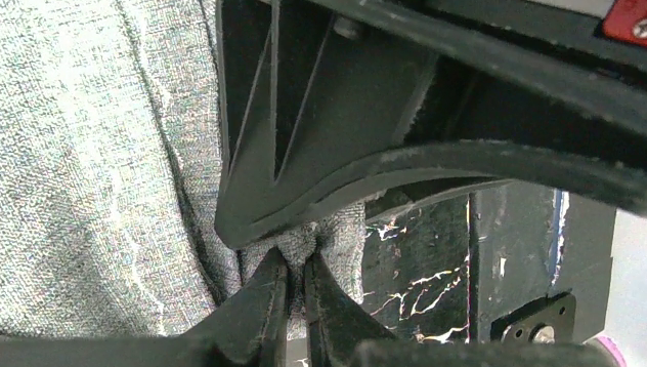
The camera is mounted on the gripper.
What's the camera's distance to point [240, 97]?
Approx. 122 millimetres
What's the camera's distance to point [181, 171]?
Approx. 151 millimetres
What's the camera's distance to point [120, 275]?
Approx. 147 millimetres
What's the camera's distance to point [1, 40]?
Approx. 124 millimetres
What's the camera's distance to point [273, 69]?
Approx. 101 millimetres
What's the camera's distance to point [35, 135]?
Approx. 130 millimetres
